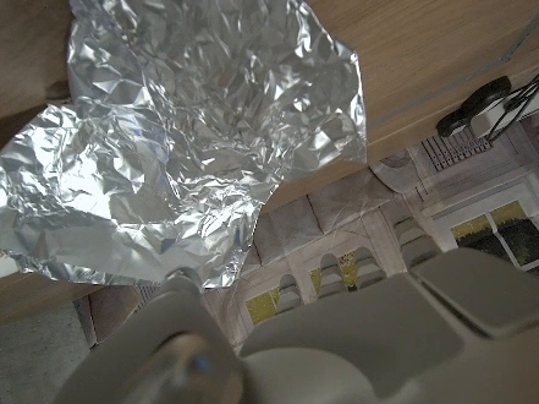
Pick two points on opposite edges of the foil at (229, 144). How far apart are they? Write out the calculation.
Real span ≈ 21.4 cm
Edge pixels: (6, 144), (366, 144)
Span in pixels = 366 − 6 = 360 px
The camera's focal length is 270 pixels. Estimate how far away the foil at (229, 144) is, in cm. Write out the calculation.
Distance from the camera = focal length × real span ÷ span in pixels = 270 × 21.4 ÷ 360 = 16.1 cm
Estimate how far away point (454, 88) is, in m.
0.420
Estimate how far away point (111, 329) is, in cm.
84.8
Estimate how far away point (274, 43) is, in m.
0.116
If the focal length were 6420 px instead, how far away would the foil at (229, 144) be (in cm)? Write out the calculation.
Distance from the camera = focal length × real span ÷ span in pixels = 6420 × 21.4 ÷ 360 = 381.6 cm
